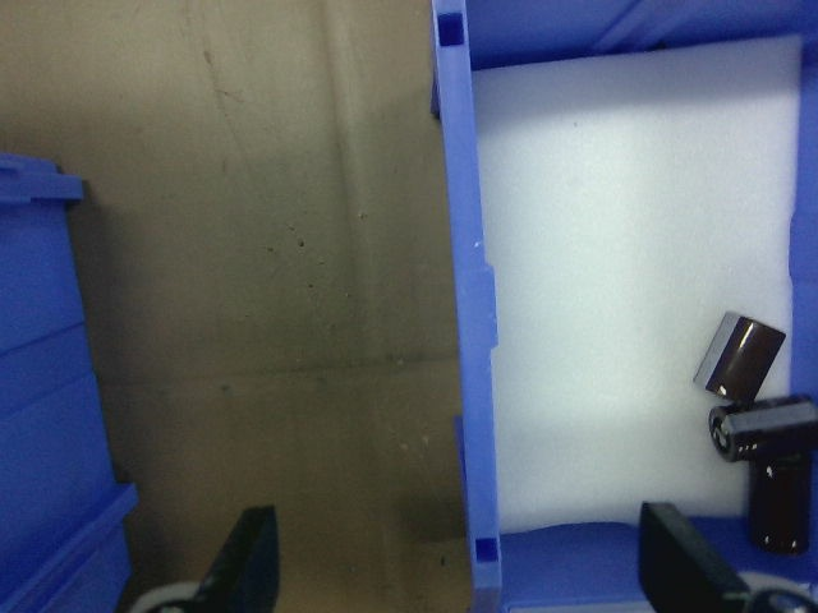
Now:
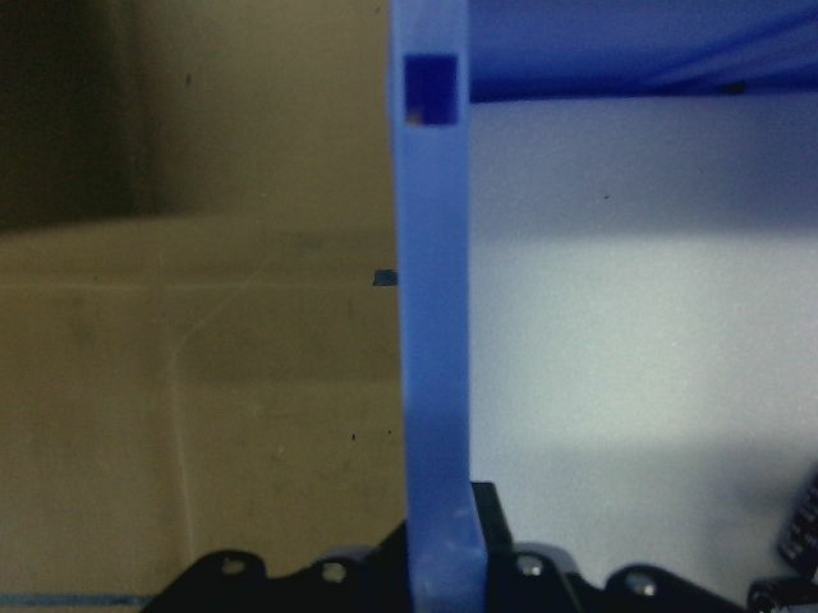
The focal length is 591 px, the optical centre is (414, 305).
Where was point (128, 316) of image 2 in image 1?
out of view
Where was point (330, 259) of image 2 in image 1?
out of view
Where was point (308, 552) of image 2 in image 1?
out of view
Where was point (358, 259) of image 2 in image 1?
out of view
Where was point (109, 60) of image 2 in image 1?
[377, 557]
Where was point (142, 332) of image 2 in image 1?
out of view
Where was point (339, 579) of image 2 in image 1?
on the gripper
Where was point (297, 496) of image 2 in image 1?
out of view
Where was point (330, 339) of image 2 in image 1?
out of view
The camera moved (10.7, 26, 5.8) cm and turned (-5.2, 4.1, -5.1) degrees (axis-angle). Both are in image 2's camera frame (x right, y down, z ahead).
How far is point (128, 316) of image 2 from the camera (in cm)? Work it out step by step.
Same point in image 1: out of view, so can't triangulate
Estimated depth ≈ 36.8 cm
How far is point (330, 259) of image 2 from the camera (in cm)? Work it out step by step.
Same point in image 1: out of view, so can't triangulate
Estimated depth ≈ 36.2 cm
